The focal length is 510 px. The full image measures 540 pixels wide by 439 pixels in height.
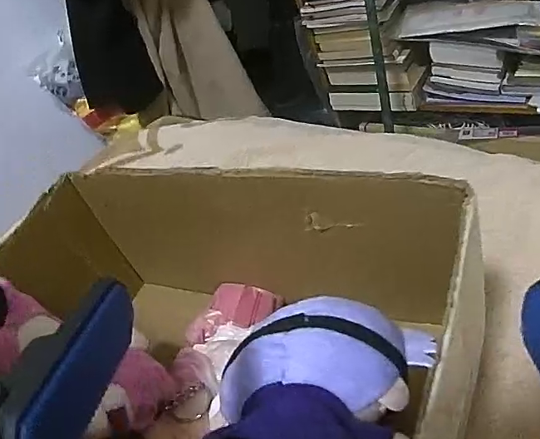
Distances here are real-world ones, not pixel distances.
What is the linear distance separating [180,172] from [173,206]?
1.12 inches

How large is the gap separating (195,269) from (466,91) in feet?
2.750

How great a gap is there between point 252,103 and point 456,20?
0.498 m

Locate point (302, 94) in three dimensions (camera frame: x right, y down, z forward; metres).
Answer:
(0.082, -0.317, 1.277)

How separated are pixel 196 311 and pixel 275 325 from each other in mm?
170

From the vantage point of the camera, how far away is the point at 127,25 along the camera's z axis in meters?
1.056

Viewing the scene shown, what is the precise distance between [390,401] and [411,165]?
287 mm

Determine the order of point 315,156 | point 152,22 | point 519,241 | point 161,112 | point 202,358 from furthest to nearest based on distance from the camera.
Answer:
point 161,112
point 152,22
point 315,156
point 519,241
point 202,358

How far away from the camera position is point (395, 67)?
99.0 cm

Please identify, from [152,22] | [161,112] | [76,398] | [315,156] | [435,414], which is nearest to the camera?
[76,398]

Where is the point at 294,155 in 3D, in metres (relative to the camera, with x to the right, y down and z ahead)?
(0.022, -0.059, 0.470)

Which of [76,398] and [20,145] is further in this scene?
[20,145]

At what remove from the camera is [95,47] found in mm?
1055

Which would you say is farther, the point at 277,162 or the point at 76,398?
the point at 277,162

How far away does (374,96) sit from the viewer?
3.513 feet

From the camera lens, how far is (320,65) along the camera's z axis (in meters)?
1.089

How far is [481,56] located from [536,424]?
866mm

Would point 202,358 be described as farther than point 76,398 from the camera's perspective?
Yes

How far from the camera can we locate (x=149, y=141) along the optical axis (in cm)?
62.0

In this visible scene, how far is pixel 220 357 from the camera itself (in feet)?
0.887

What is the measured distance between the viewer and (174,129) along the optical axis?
0.617m

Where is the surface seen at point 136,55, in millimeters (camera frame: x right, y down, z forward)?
(-310, -362, 1098)

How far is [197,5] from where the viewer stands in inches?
41.58
